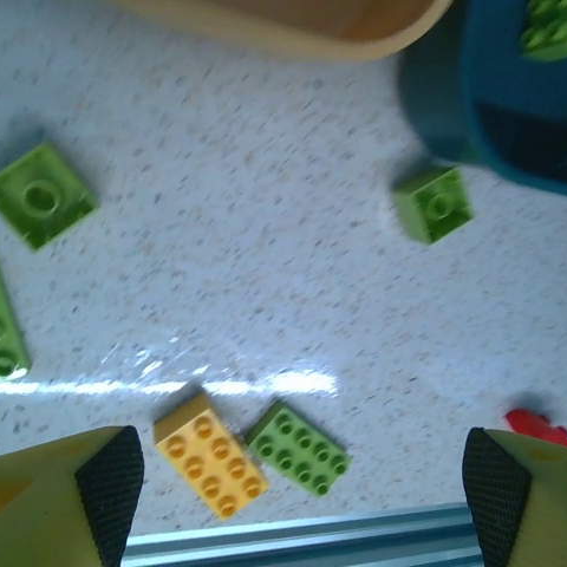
> Seen by the camera, which item is not farther left, the green lego at [281, 437] or the lime green brick at [434, 207]?
The lime green brick
> To crop this photo so the lime green brick at [434, 207] is cut out but the green lego at [281, 437] stays in, which side should be trimmed: left or right?
Right
